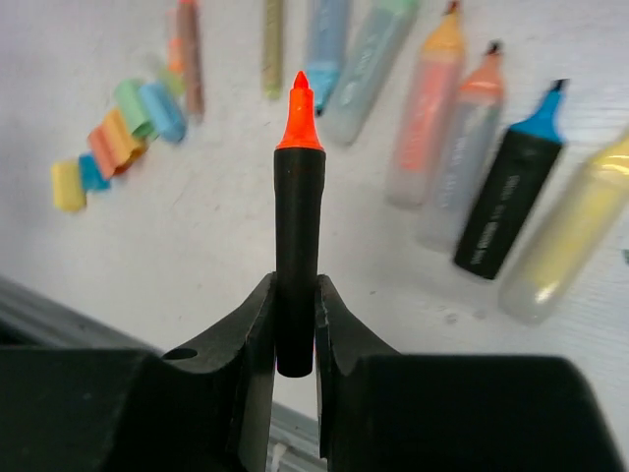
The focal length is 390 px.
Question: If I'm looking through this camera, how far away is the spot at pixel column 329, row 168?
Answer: About 24.1 cm.

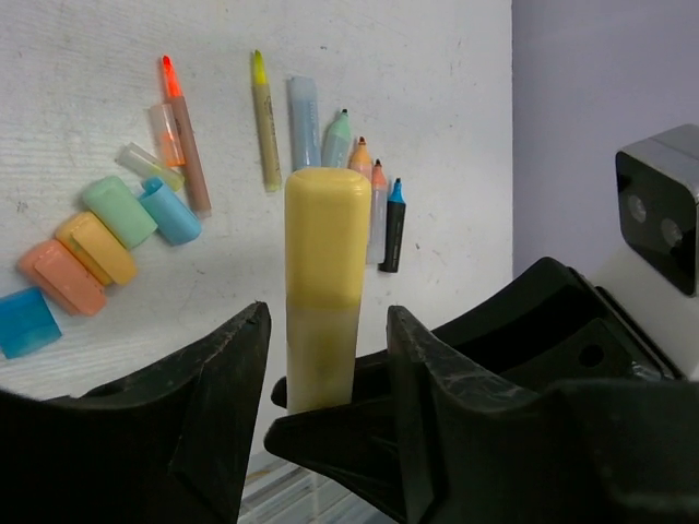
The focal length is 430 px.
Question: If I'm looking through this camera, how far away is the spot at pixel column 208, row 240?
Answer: About 30.8 cm.

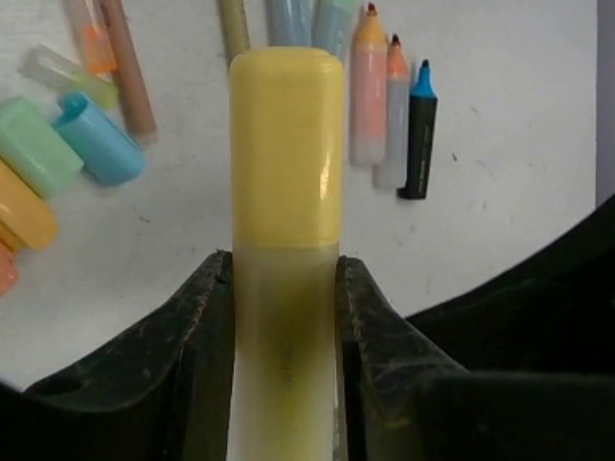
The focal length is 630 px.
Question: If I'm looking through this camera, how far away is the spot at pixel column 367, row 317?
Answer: About 10.3 cm.

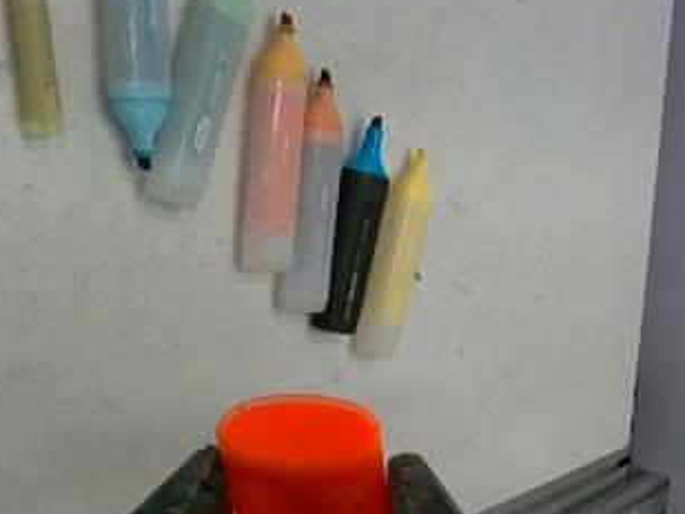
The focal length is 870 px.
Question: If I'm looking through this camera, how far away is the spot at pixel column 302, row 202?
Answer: About 37.4 cm.

